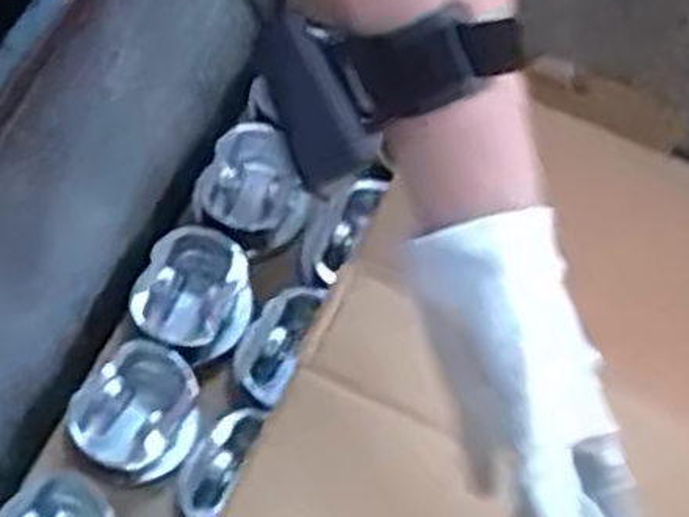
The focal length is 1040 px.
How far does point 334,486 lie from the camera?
730 mm

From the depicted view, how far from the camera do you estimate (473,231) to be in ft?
1.414

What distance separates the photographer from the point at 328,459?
0.734 meters

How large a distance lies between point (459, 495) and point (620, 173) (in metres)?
0.268

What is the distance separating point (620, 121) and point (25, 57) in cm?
47.8

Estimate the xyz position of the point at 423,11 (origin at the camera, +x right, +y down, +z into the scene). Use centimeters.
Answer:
(2.9, -9.5, 41.7)

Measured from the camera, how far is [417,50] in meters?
0.422

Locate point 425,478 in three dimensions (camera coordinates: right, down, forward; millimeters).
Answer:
(52, 151, 727)

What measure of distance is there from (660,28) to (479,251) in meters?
0.413

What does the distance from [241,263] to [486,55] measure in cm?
39.8

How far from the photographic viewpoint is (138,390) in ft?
2.474

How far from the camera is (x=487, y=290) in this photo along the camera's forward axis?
431 mm

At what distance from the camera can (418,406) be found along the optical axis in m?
0.750

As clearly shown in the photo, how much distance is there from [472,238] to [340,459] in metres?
0.340

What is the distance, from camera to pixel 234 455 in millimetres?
737

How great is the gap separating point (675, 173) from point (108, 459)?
471 mm

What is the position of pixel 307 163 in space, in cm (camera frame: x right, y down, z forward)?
(-1.7, -3.9, 43.8)

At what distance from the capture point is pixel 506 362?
42.4 cm
